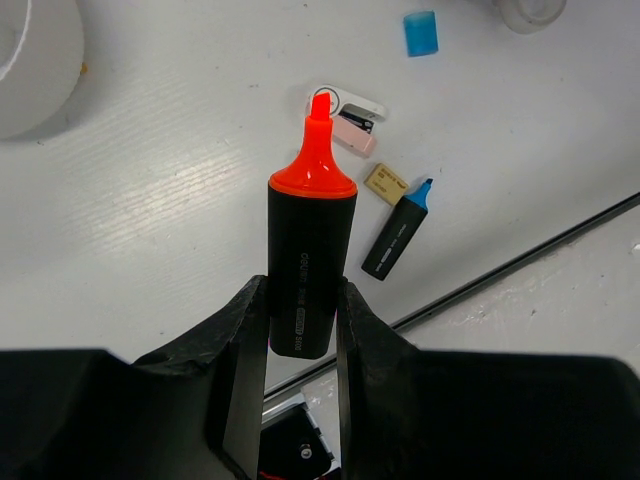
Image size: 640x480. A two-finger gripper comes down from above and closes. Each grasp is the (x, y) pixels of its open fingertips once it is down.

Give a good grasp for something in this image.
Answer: [[361, 213], [440, 228]]

